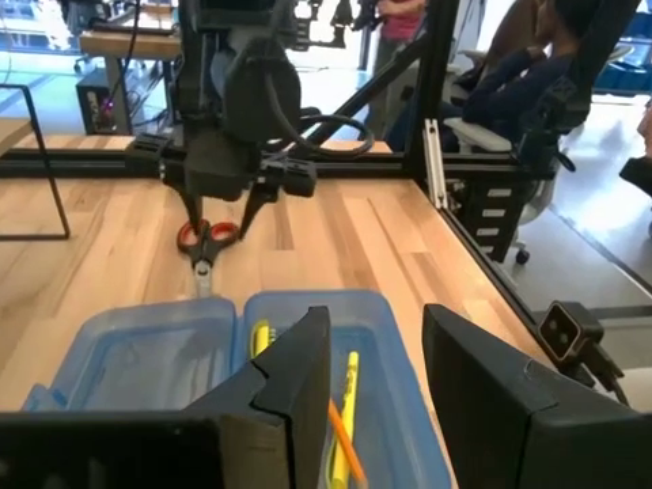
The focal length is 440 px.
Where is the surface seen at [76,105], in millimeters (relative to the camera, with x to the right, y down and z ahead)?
(-1752, -979, 3117)

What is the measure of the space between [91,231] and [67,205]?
8.3cm

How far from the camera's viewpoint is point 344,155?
0.79m

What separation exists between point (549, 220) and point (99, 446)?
9.358 ft

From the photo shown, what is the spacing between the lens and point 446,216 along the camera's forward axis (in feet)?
2.22

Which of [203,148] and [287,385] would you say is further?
[203,148]

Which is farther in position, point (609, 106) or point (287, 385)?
point (609, 106)

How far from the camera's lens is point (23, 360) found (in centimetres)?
38.3

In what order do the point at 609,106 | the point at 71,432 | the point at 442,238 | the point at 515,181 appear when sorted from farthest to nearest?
1. the point at 609,106
2. the point at 515,181
3. the point at 442,238
4. the point at 71,432

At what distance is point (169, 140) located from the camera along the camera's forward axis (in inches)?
16.88

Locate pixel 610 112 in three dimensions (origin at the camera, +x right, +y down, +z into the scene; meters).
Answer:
(2.707, -1.260, 4.099)

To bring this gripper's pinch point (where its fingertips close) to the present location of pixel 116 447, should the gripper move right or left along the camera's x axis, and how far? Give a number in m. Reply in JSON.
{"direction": "left", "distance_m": 0.030}

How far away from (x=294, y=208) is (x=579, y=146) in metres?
3.94

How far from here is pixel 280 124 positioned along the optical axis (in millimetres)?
336

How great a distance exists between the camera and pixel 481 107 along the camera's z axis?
161.6 cm

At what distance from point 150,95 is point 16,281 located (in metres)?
2.34

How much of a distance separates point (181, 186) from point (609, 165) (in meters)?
3.90

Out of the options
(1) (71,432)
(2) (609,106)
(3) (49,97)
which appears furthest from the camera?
(2) (609,106)

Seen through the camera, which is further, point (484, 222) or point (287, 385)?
point (484, 222)

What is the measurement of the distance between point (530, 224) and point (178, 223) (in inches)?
92.65

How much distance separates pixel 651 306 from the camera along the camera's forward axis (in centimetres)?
192.2

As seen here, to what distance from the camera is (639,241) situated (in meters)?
2.42

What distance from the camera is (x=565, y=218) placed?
2.60 metres

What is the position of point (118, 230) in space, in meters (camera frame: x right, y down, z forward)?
(-0.265, -0.018, 0.567)

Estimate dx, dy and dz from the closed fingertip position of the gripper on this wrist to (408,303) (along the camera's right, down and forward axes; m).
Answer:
(0.079, 0.046, 0.381)

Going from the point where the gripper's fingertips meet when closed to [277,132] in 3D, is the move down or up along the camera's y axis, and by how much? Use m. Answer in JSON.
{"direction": "up", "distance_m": 0.107}

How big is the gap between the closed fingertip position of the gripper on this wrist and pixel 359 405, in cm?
28.3
